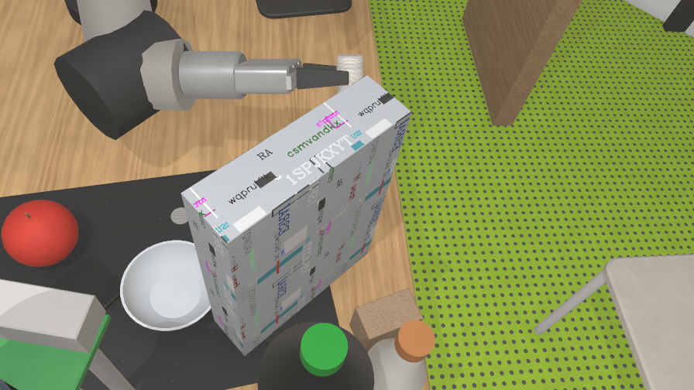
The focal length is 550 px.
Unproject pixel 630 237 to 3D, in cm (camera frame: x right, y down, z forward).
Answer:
(100.0, 15.1, 194.7)

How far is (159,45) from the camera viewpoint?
0.630 metres

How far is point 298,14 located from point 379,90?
0.524 meters

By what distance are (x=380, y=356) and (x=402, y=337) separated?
63 mm

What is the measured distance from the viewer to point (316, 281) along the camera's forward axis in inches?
25.54

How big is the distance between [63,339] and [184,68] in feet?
1.238

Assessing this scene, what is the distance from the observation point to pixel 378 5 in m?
2.475

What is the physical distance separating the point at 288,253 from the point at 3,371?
241 millimetres

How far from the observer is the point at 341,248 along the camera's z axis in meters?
0.631

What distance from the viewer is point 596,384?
1.647 metres

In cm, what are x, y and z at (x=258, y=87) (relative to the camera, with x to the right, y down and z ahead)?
(-9.8, -11.9, 61.3)

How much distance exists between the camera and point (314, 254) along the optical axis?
0.575m

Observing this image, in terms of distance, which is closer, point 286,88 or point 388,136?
point 388,136

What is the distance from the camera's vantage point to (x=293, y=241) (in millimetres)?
502

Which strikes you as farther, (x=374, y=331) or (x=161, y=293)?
(x=161, y=293)

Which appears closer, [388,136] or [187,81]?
[388,136]

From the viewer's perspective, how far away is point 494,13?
212.4 centimetres
